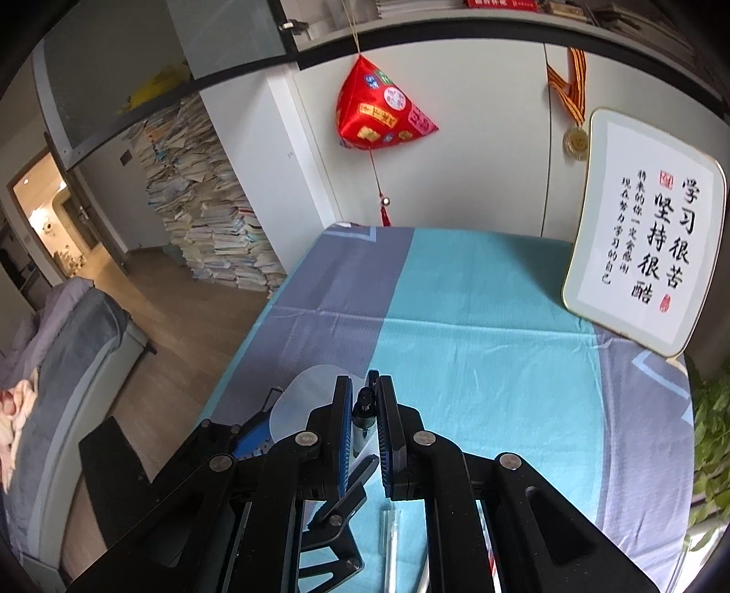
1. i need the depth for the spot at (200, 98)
Depth: 55.9 cm.
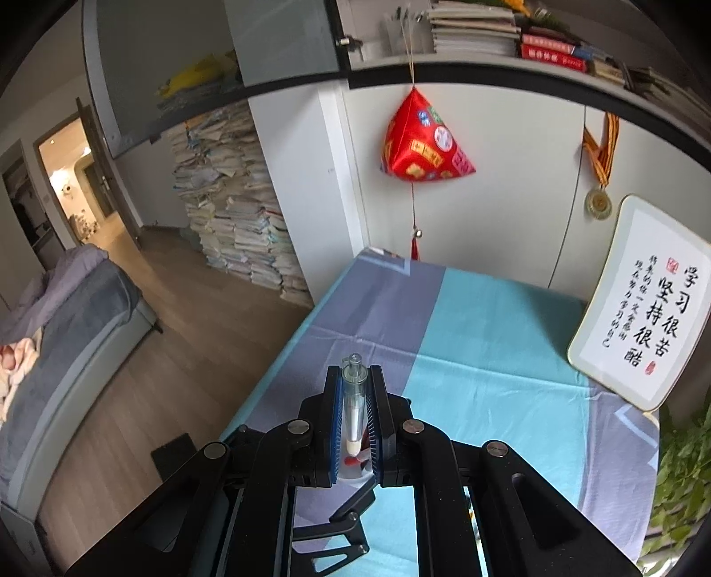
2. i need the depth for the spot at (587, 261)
Depth: 46.3 cm.
